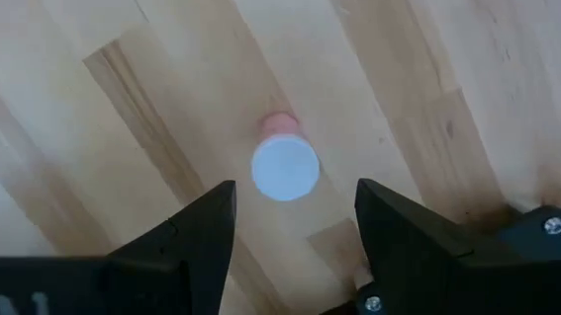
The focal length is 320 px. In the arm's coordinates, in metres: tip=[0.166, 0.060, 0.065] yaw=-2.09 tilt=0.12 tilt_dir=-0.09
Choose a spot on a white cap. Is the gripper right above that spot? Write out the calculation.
White cap: pixel (285, 165)
Where the gripper would land: (297, 173)
Offset right in the picture ≈ -0.004 m
Offset up in the picture ≈ 0.003 m
Picture right, in the arm's axes = (cos(yaw), sin(yaw)) = (cos(-2.09), sin(-2.09)) = (-0.496, -0.868)
Picture up, in the arm's axes = (-sin(yaw), cos(yaw)) = (0.868, -0.496)
Move = offset right · picture right + offset up · picture up = -0.004 · (-0.496, -0.868) + 0.003 · (0.868, -0.496) = (0.005, 0.002) m
New position = tip + move = (0.166, 0.060) + (0.005, 0.002) = (0.171, 0.062) m
Length of the move = √(0.005² + 0.002²) = 0.005 m
Lined up (within 0.02 m)? 0.005 < 0.02, so yes
